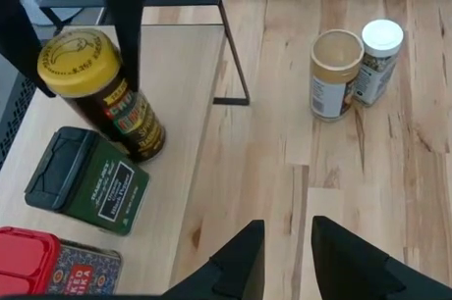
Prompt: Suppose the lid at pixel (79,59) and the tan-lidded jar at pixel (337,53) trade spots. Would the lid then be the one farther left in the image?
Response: no

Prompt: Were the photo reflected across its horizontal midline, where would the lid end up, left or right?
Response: left

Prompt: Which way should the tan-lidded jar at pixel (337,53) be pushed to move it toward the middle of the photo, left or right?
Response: left

